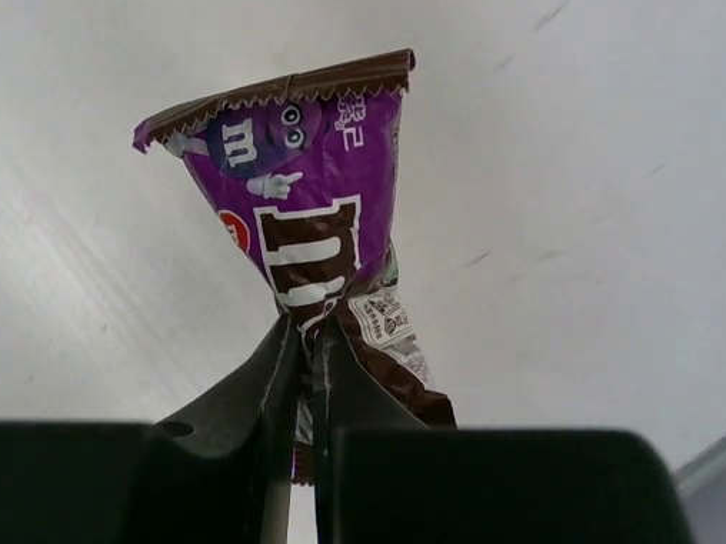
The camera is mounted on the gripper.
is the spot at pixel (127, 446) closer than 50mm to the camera yes
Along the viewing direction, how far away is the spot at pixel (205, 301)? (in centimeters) The camera is 28.2cm from the spot at pixel (205, 301).
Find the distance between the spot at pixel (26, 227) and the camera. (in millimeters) The depth is 259mm.
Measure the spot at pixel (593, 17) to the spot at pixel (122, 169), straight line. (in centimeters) ~25.9cm
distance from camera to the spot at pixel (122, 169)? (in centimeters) 26.5cm.
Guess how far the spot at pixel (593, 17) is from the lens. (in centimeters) Estimated at 30.4cm.
